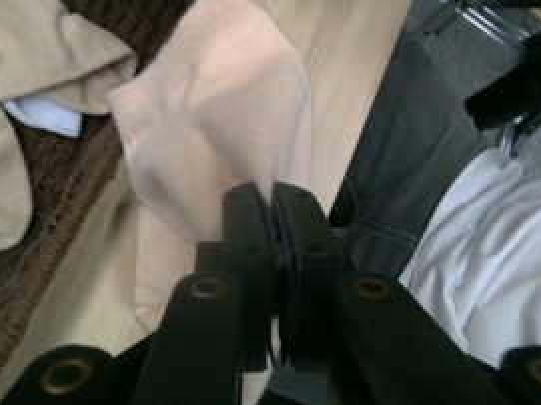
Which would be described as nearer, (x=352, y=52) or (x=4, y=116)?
(x=4, y=116)

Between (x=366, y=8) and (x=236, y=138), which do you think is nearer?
(x=236, y=138)

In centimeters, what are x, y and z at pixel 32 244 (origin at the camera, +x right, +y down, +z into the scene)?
(-15.1, 2.7, 26.1)

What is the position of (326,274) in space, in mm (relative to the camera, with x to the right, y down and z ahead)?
(10, 13, 81)

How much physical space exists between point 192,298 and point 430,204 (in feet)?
1.43

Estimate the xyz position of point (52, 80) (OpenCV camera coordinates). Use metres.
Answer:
(-0.132, -0.074, 0.249)

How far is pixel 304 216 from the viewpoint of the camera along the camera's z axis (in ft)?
0.31

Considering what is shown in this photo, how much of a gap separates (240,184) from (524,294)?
0.35 meters

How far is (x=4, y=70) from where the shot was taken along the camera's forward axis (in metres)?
0.24

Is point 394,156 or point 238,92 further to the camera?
point 394,156

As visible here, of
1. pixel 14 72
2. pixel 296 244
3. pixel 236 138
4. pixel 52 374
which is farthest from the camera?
pixel 14 72

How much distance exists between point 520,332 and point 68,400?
0.40m

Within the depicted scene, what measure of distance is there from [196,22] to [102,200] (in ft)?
0.58

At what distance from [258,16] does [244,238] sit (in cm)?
8.8

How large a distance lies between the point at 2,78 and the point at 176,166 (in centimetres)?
17.9

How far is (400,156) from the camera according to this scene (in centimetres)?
47.3

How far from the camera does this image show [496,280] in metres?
0.39

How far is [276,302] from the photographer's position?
88 mm

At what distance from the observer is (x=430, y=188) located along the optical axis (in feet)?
1.55

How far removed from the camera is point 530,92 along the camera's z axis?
55.2cm

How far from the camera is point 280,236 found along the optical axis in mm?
95

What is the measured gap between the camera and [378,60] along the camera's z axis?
38.9 centimetres

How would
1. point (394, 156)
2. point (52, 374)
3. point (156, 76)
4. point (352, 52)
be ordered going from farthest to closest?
1. point (394, 156)
2. point (352, 52)
3. point (156, 76)
4. point (52, 374)
